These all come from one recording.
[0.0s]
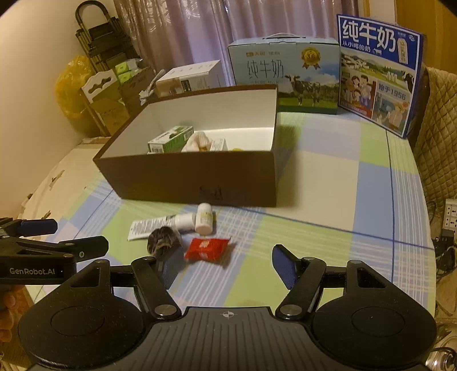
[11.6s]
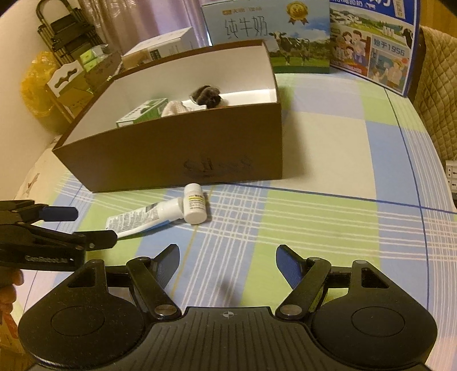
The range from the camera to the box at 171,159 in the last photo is twenty-six centimetres.
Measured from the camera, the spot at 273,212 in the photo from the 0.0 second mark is thirty-five centimetres away.
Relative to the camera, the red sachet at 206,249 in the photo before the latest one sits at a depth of twenty-nine centimetres.
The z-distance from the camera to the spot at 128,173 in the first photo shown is thirty-six centimetres.
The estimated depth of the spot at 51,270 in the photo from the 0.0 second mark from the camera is ten centimetres.
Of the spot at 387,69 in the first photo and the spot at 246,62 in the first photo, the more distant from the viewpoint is the spot at 246,62 in the first photo.
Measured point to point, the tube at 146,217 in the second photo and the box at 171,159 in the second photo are eight centimetres apart.
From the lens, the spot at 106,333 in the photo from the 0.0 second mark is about four centimetres away.
